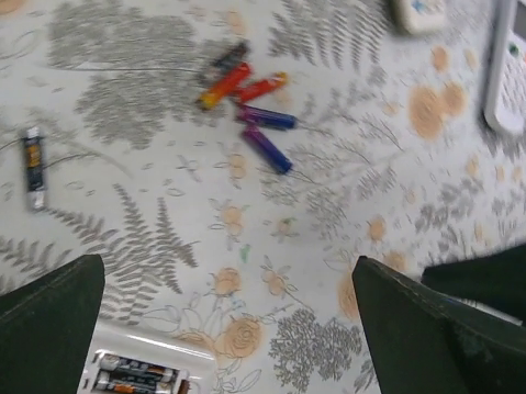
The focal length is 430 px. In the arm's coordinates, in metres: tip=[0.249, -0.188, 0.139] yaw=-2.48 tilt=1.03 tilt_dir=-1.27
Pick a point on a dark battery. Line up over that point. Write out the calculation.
Dark battery: at (113, 363)
Spot straight below the gripper: (127, 254)
Offset right in the picture ≈ -0.012 m
Offset up in the picture ≈ -0.058 m
Picture right, in the arm's axes = (cos(yaw), sin(yaw)) = (cos(-2.48), sin(-2.48)) = (-0.789, -0.614)
Picture up, in the arm's axes = (-sin(yaw), cos(yaw)) = (0.614, -0.789)
Move = offset right × picture right + offset up × picture up = -0.012 × (-0.789, -0.614) + (-0.058) × (0.614, -0.789) = (-0.026, 0.053) m
New position = tip + move = (0.249, -0.188) + (-0.026, 0.053) = (0.223, -0.135) m
Distance to move = √((-0.026)² + 0.053²) = 0.059 m
Lined up to begin with (within 0.02 m)? 0.059 ≥ 0.02, so no
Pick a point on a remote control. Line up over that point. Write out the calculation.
Remote control: at (516, 30)
Spot straight below the gripper: (127, 254)
Offset right in the picture ≈ 0.360 m
Offset up in the picture ≈ 0.212 m
Picture right, in the arm's axes = (cos(yaw), sin(yaw)) = (cos(-2.48), sin(-2.48)) = (-0.789, -0.614)
Picture up, in the arm's axes = (-sin(yaw), cos(yaw)) = (0.614, -0.789)
Move = offset right × picture right + offset up × picture up = 0.360 × (-0.789, -0.614) + 0.212 × (0.614, -0.789) = (-0.154, -0.388) m
New position = tip + move = (0.249, -0.188) + (-0.154, -0.388) = (0.095, -0.576) m
Distance to move = √((-0.154)² + (-0.388)²) = 0.417 m
Lined up to begin with (within 0.02 m)? 0.417 ≥ 0.02, so no
